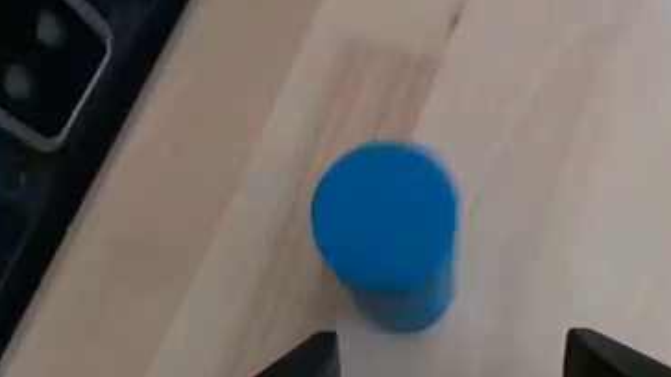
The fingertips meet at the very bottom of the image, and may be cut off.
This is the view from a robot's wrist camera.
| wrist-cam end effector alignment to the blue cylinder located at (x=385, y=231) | left by 1.3 centimetres, then up by 2.0 centimetres |
